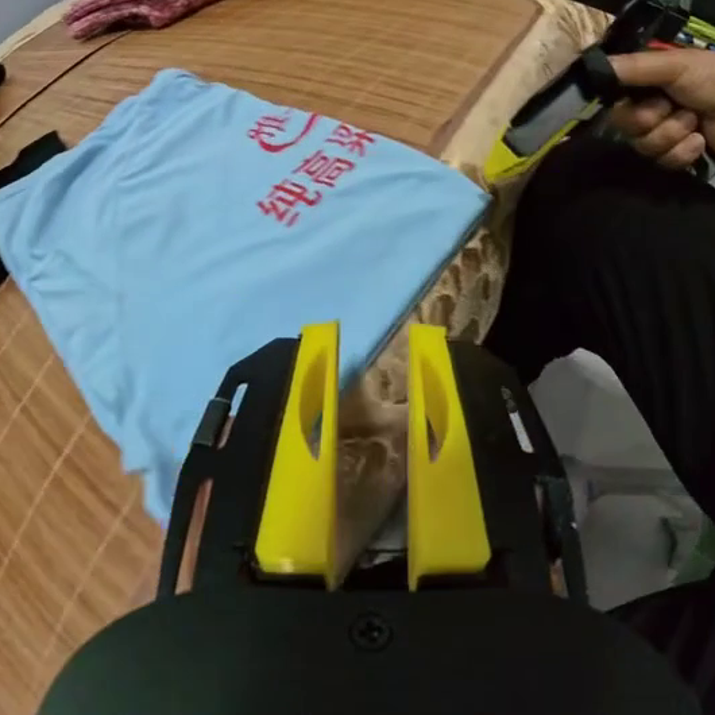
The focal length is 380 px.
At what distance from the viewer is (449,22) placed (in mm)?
521

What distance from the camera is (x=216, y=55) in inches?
19.33

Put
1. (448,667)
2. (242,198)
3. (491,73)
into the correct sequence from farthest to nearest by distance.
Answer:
(491,73), (242,198), (448,667)

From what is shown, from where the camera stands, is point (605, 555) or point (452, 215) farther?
point (605, 555)

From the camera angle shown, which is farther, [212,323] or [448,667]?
[212,323]

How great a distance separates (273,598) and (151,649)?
0.071 ft

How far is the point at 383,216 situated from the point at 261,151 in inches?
6.03

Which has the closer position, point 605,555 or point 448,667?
point 448,667

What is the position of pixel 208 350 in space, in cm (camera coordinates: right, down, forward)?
(-10.8, -0.5, 26.5)

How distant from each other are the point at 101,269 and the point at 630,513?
1.193m

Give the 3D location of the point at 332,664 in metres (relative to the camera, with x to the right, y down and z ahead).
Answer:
(-0.004, 0.044, 0.044)

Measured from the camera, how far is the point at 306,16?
546mm

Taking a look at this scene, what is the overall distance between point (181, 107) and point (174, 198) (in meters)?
0.185

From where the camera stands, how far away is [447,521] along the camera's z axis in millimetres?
70

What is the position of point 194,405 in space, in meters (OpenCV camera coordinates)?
(-0.111, 0.033, 0.248)

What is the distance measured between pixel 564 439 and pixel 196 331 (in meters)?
0.939

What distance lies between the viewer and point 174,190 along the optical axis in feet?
1.092

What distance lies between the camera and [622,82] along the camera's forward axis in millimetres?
171

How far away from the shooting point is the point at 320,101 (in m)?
0.413

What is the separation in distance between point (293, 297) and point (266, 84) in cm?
37.5

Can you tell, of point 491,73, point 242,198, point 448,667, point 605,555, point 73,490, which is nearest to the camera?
point 448,667

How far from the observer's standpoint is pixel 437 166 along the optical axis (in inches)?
13.66

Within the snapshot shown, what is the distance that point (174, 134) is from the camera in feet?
1.211
